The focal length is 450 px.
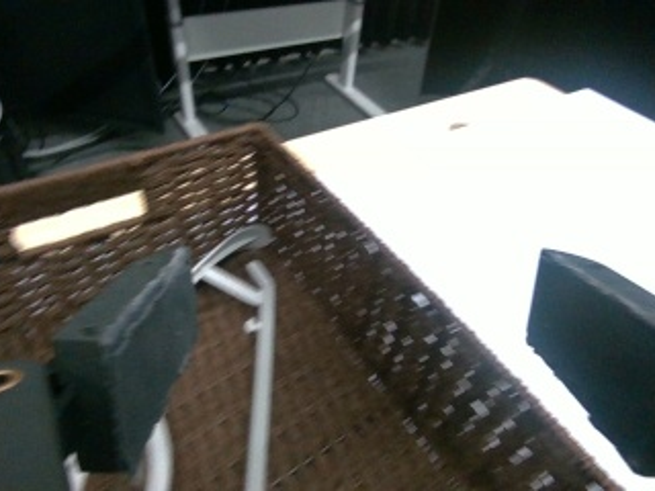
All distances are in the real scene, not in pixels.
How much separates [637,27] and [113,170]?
1.243 metres

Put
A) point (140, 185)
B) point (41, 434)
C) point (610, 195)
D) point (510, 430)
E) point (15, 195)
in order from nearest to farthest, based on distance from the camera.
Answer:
point (41, 434) → point (510, 430) → point (15, 195) → point (140, 185) → point (610, 195)

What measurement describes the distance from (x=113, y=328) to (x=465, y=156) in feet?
1.730

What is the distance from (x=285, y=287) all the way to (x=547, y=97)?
0.580 m

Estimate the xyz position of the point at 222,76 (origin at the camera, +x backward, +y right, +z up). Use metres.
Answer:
(-2.081, -0.496, 0.794)

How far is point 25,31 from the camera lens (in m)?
1.330

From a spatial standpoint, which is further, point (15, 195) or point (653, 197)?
point (653, 197)

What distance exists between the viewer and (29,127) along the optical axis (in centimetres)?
165.1

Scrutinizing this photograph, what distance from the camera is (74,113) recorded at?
152.8cm

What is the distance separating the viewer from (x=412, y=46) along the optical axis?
247.8 cm

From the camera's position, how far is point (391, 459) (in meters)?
0.283

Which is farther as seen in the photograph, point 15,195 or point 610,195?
point 610,195

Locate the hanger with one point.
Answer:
[260,338]

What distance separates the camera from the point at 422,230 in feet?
1.457

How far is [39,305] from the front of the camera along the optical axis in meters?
0.316

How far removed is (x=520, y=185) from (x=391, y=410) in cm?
32.5

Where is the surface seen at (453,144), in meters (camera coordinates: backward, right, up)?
(-0.555, 0.157, 0.126)

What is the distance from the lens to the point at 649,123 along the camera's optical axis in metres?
0.631
